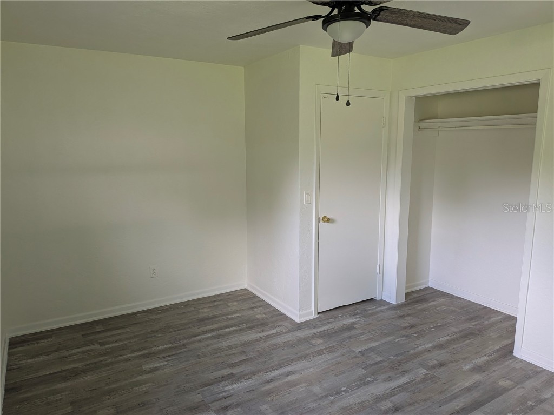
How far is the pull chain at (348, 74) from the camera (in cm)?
204.0
